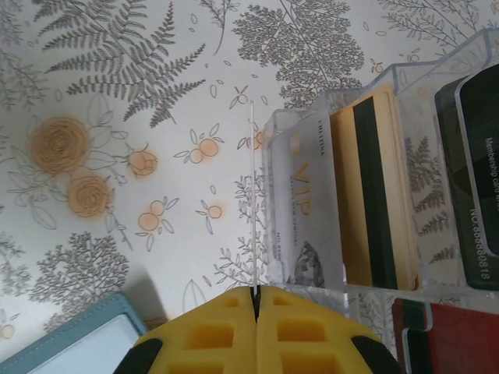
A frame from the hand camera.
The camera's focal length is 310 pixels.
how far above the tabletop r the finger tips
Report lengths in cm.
9.6cm.
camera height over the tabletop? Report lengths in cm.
19.5cm.
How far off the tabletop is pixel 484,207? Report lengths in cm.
8.1cm.
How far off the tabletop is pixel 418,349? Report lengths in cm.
6.1cm.
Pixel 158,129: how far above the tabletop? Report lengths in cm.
0.0cm.
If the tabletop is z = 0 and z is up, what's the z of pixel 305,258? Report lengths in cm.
3.7cm.
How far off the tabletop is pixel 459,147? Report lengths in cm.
7.6cm.
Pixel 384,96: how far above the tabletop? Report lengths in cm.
7.3cm.
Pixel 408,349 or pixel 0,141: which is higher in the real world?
Pixel 408,349.
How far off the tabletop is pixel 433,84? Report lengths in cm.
7.0cm.
